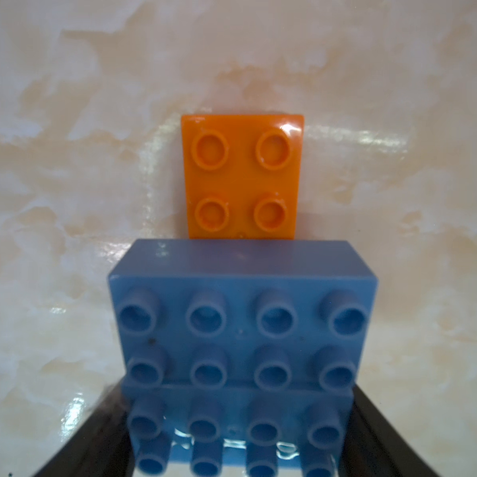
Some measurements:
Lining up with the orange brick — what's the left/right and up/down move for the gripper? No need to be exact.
2 mm right, then 64 mm up
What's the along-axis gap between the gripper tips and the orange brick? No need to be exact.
8 mm
